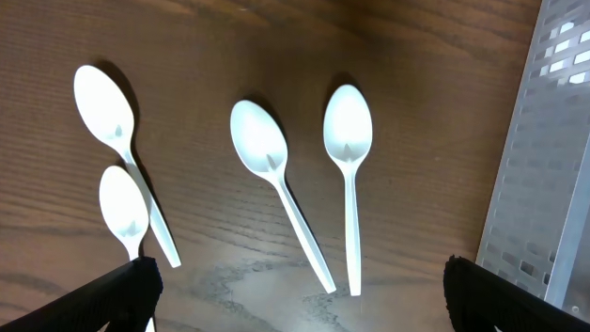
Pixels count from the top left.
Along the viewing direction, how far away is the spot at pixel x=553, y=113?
19.8 cm

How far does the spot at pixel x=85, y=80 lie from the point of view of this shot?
22.8 cm

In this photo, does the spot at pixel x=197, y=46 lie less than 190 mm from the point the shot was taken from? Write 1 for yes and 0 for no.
0

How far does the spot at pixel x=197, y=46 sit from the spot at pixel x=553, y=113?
25.8 cm

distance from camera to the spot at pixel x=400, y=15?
23.7 cm

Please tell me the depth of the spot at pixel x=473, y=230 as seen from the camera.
24.7 cm

